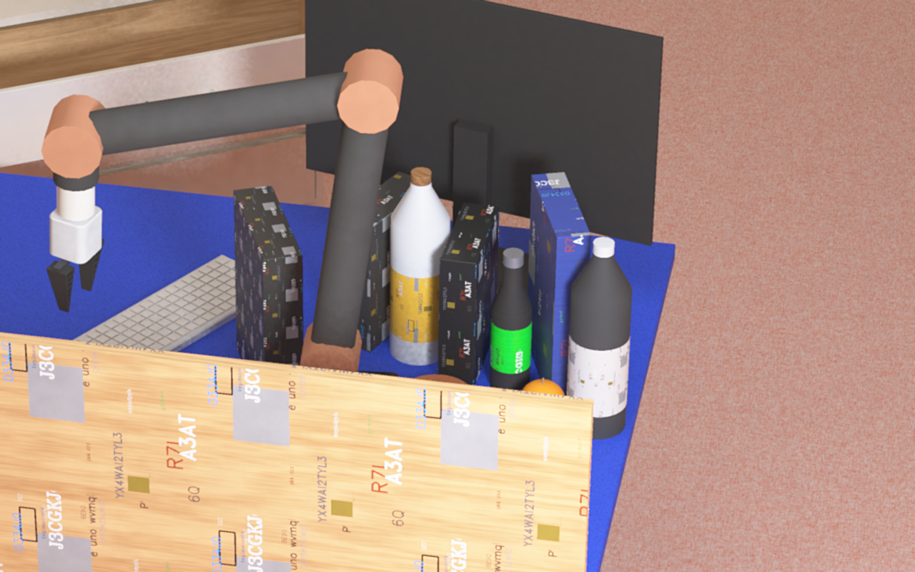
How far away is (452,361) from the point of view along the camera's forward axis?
5.244m

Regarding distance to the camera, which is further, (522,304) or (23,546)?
(522,304)

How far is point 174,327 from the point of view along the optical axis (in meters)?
5.360

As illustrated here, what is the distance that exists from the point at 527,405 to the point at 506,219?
2.588 m

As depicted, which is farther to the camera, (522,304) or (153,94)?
(153,94)

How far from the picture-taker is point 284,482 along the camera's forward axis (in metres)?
4.604

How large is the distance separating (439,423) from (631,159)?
919mm

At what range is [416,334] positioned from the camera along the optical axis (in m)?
5.285

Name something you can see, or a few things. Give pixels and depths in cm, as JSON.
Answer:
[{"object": "monitor", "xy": [505, 104], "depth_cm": 534.4}]

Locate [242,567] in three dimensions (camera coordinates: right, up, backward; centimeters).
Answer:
(-28.6, -37.5, -469.0)

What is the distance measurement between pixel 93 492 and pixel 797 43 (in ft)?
11.045

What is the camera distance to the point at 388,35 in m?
5.364

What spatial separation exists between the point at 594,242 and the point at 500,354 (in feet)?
0.929

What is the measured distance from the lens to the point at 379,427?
4.531 m

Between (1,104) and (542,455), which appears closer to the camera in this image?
(542,455)

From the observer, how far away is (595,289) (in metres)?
5.031

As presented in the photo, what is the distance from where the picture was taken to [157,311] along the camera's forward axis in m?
5.399

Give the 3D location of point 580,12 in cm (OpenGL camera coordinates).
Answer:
(27.2, 60.6, -780.7)
